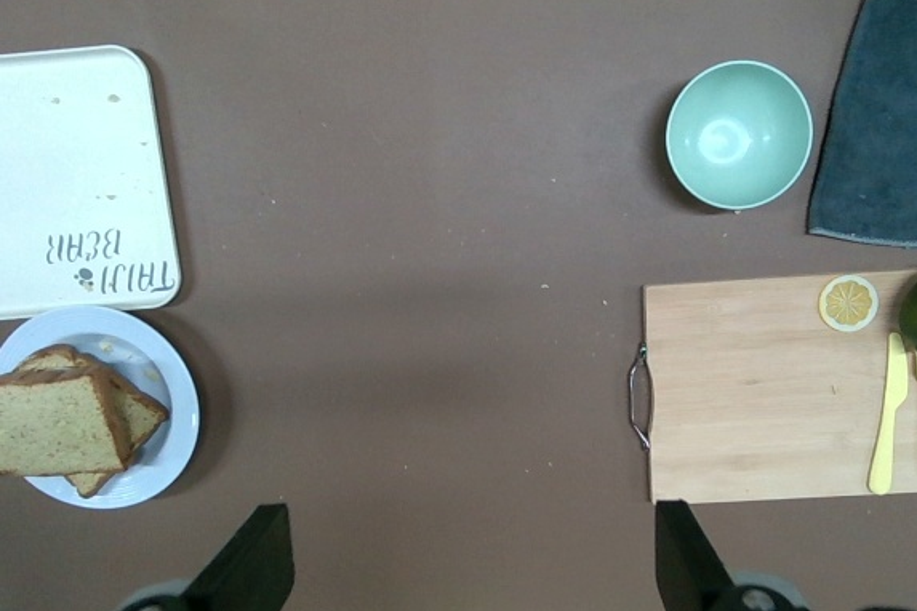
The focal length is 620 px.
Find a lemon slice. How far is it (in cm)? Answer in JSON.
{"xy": [848, 301], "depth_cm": 61.9}
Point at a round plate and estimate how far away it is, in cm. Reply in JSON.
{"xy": [119, 339], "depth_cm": 63.9}
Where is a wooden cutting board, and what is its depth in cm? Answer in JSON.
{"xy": [765, 397], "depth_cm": 63.8}
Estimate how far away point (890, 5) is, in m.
0.587
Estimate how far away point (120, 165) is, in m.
0.631
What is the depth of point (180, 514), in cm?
68.9
